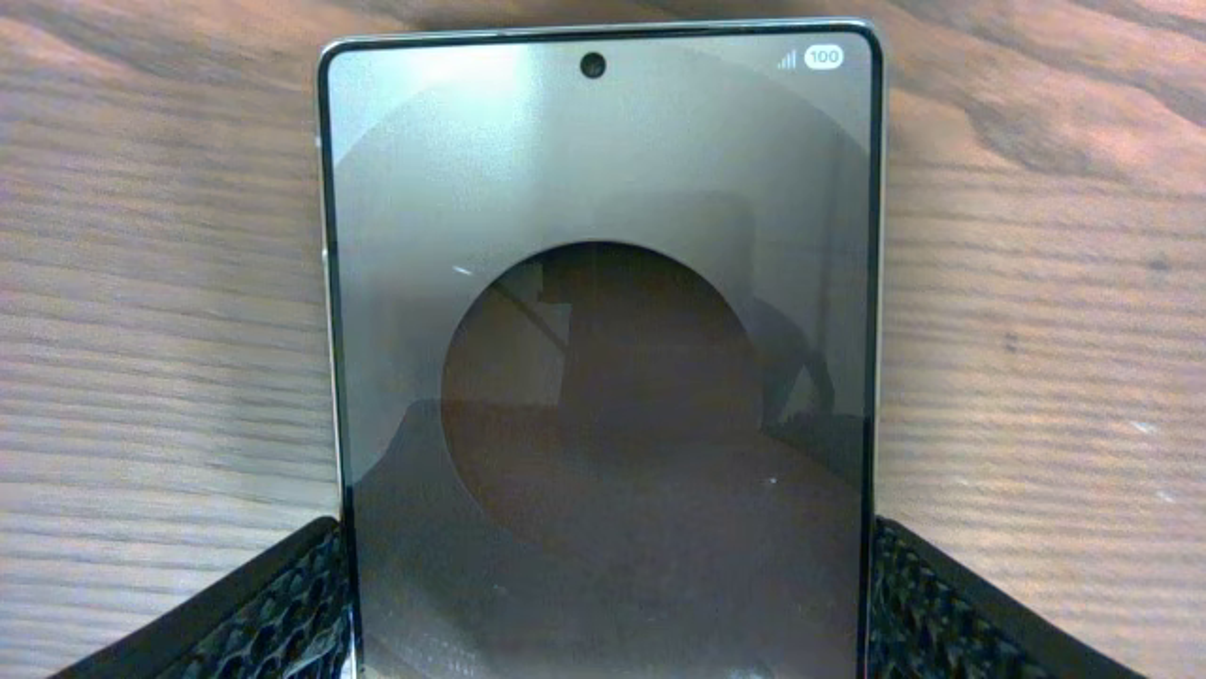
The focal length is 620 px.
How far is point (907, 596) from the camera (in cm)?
8.2
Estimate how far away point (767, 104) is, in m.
0.083
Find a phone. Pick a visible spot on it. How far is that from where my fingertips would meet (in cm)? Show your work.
Where the fingertips would meet: pixel (601, 557), depth ≈ 9.5 cm
Phone: pixel (605, 185), depth ≈ 8.5 cm
Ahead = object depth − fingertip depth = 8.5 − 9.5 = -1.0 cm
Right of the fingertips ≈ 0.1 cm
Down from the fingertips ≈ -5.5 cm
Straight-line distance = √(ahead² + right² + down²) = √((-1.0)² + 0.1² + (-5.5)²) = 5.6 cm
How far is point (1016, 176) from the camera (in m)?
0.127
